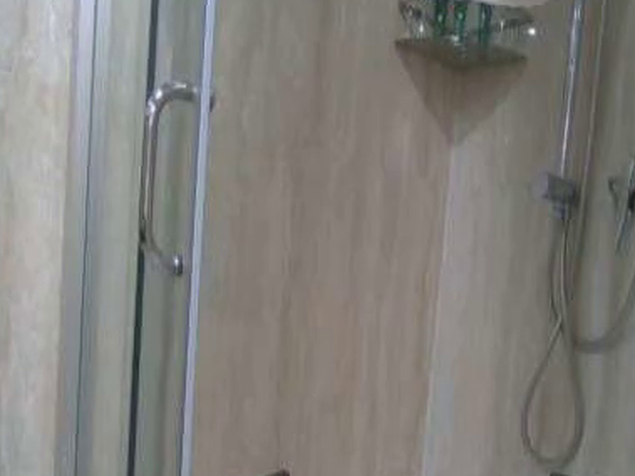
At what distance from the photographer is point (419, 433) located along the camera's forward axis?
1384 millimetres

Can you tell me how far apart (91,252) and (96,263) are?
1.8cm

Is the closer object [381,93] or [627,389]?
[627,389]

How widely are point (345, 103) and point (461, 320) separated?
476mm

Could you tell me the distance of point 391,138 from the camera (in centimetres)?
130.2

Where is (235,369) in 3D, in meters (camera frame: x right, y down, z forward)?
(-0.159, 0.201, 1.134)

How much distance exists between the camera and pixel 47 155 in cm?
96.2

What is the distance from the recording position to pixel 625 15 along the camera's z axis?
100.1 cm

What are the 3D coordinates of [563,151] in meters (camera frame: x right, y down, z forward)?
(0.495, -0.131, 1.055)

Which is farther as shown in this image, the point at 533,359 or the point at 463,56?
the point at 463,56

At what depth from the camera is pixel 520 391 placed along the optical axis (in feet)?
3.734

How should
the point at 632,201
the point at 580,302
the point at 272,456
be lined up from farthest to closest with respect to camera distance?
1. the point at 272,456
2. the point at 580,302
3. the point at 632,201

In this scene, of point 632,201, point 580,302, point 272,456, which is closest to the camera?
point 632,201

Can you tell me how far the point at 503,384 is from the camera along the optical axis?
1.178 metres

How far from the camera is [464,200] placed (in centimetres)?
134.4

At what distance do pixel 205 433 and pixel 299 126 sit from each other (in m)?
0.504

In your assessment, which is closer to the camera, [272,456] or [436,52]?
[272,456]

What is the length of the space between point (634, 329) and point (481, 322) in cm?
37.8

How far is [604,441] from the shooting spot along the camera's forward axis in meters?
0.954

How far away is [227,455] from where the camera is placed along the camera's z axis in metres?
1.131

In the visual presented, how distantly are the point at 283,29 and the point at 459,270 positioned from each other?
584mm

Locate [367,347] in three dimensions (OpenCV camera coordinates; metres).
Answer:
(0.126, 0.196, 1.299)

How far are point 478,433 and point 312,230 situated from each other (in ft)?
1.716
